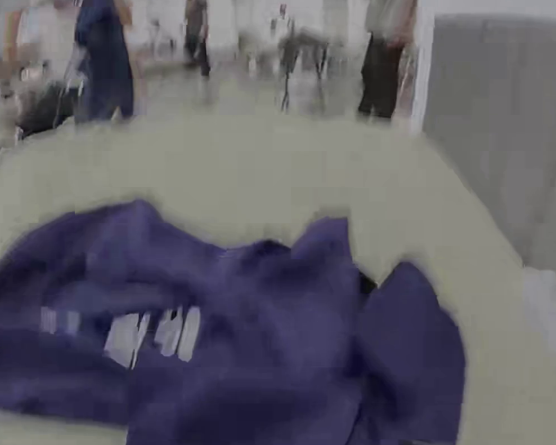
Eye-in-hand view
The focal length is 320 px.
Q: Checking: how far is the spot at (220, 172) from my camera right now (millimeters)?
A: roughly 645 mm
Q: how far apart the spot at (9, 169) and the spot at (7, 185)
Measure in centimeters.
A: roughly 20.2 cm
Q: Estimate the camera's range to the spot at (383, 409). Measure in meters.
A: roughly 0.243 m
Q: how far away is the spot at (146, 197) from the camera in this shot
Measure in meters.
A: roughly 0.550 m
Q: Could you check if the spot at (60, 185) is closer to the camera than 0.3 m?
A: no
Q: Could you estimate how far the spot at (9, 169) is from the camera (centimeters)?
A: roughly 81.4 cm
